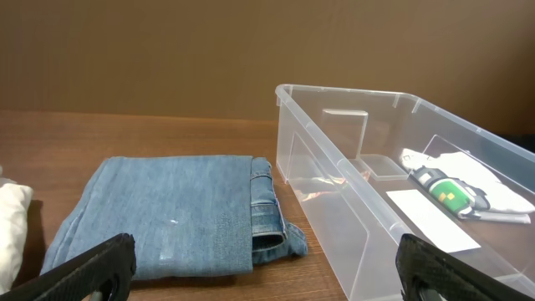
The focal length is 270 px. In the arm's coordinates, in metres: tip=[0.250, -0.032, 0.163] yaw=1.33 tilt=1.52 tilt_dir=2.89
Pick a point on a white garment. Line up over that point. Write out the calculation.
White garment: pixel (15, 193)
Where the gripper would land: below the image
Gap right in the image ≈ -0.261 m
Gap up in the image ≈ 0.170 m
Image right, in the arm's axes = (cos(yaw), sin(yaw)) = (cos(1.33), sin(1.33)) = (0.238, 0.971)
Image up, in the arm's axes = (-sin(yaw), cos(yaw)) = (-0.971, 0.238)
Move = gap right · image right + gap up · image up = -0.261 · (0.238, 0.971) + 0.170 · (-0.971, 0.238) = (-0.227, -0.213) m
New position = tip + move = (0.250, -0.032) + (-0.227, -0.213) = (0.023, -0.245) m
Length of the move = √((-0.227)² + (-0.213)²) = 0.311 m
Already lined up (within 0.02 m)? 0.311 ≥ 0.02, so no
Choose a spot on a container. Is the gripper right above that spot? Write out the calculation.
Container: pixel (349, 129)
Where the gripper would land: below the image
Gap right in the image ≈ 0.164 m
Gap up in the image ≈ 0.385 m
Image right, in the arm's axes = (cos(yaw), sin(yaw)) = (cos(1.33), sin(1.33)) = (0.238, 0.971)
Image up, in the arm's axes = (-sin(yaw), cos(yaw)) = (-0.971, 0.238)
Move = gap right · image right + gap up · image up = 0.164 · (0.238, 0.971) + 0.385 · (-0.971, 0.238) = (-0.335, 0.251) m
New position = tip + move = (0.250, -0.032) + (-0.335, 0.251) = (-0.085, 0.219) m
Length of the move = √((-0.335)² + 0.251²) = 0.419 m
Lined up (within 0.02 m)? 0.419 ≥ 0.02, so no
